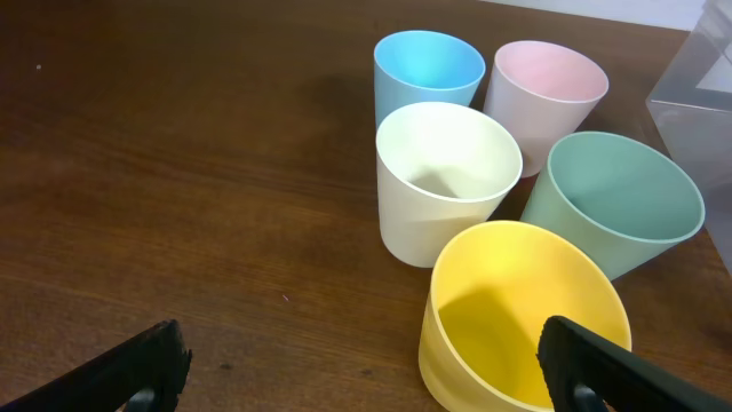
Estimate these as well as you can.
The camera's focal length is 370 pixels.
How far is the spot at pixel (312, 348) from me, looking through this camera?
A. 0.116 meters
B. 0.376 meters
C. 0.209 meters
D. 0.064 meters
C
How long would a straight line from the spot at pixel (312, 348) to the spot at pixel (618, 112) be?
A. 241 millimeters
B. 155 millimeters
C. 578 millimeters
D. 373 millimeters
D
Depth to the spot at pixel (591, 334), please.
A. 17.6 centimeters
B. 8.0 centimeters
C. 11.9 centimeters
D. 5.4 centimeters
B
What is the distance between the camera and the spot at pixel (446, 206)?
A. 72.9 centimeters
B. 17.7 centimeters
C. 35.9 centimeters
B
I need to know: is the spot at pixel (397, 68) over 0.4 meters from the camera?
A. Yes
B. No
B
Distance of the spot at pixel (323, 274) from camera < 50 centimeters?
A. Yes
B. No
A
